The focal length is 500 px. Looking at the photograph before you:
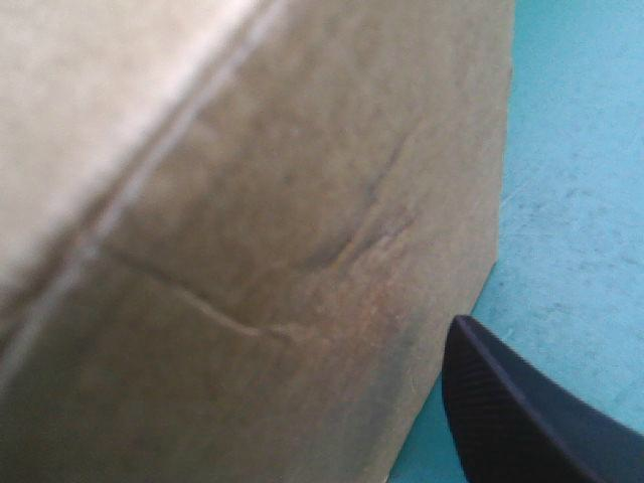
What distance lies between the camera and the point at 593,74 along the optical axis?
21.9cm

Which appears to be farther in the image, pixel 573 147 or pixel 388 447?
pixel 573 147

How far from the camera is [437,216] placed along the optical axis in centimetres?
10.9

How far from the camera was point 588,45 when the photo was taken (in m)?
0.223

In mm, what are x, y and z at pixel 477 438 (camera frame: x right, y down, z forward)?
(31, 44, 99)

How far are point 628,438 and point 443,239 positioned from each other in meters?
0.058

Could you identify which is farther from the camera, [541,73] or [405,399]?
[541,73]

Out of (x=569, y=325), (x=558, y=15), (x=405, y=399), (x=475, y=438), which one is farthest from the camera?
(x=558, y=15)

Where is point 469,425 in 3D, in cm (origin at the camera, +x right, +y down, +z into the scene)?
(3.1, 4.3, 10.3)

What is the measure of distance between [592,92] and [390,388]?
16.2cm

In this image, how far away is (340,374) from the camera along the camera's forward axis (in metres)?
0.100

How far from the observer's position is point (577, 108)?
217 millimetres

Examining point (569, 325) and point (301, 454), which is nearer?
point (301, 454)

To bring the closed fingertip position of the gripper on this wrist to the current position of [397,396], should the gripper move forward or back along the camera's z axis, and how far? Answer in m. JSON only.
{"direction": "forward", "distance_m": 0.027}

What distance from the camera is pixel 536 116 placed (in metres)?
0.221

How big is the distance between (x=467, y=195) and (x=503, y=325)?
9.8 centimetres

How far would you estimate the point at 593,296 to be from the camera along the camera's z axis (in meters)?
0.193

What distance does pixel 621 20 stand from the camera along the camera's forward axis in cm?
22.2

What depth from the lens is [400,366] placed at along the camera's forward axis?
13.7cm

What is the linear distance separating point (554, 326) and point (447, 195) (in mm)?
116

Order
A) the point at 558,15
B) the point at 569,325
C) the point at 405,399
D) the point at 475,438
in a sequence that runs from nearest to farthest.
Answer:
1. the point at 475,438
2. the point at 405,399
3. the point at 569,325
4. the point at 558,15

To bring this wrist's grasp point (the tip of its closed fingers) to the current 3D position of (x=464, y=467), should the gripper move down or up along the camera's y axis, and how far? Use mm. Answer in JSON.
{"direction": "down", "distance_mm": 21}

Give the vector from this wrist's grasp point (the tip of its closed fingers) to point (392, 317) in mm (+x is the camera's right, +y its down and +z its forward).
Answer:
(15, -10, -10)

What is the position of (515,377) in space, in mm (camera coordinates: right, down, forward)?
(35, 28, 89)

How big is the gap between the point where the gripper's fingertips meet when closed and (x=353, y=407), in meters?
0.015

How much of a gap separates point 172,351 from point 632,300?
190 mm

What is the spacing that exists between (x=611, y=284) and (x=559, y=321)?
0.024 meters
